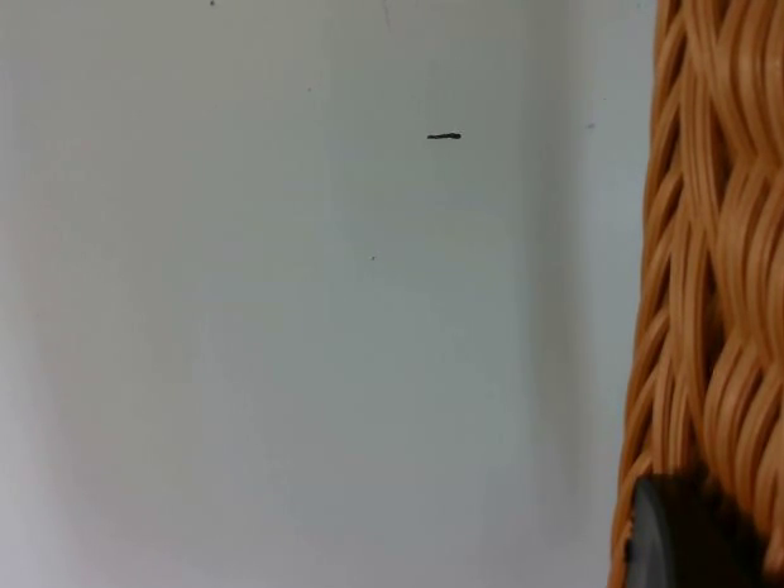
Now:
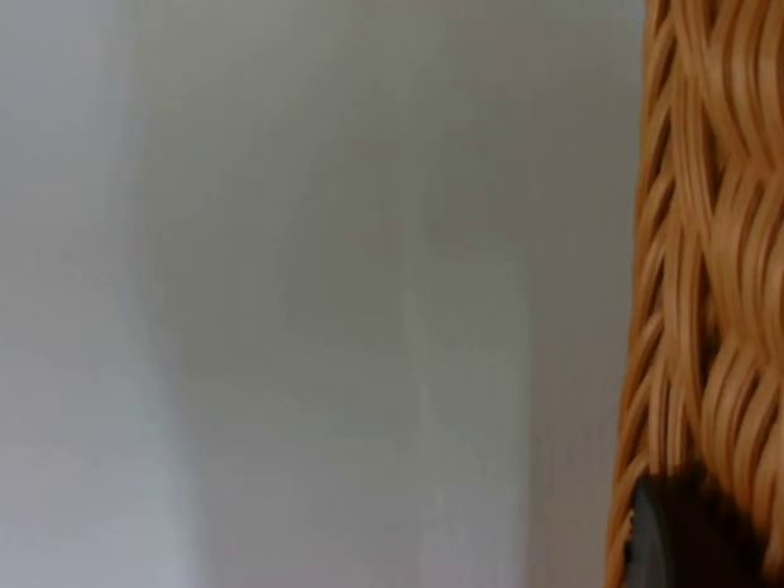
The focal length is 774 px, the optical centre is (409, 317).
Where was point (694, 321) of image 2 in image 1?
moved
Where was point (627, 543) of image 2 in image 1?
on the gripper
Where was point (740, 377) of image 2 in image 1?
moved
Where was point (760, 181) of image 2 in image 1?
moved
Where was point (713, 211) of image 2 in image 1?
moved
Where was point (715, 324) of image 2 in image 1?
moved
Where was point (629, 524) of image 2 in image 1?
on the gripper
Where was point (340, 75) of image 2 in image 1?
out of view
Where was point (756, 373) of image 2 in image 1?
moved
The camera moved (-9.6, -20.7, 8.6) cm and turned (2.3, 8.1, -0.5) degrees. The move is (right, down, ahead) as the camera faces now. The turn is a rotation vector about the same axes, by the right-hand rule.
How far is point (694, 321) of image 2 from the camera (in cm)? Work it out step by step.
In image 1: it moved, so can't triangulate
Depth ≈ 11.5 cm
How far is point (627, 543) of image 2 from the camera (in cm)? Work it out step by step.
In image 1: it moves with the camera, so can't triangulate
Depth ≈ 10.5 cm
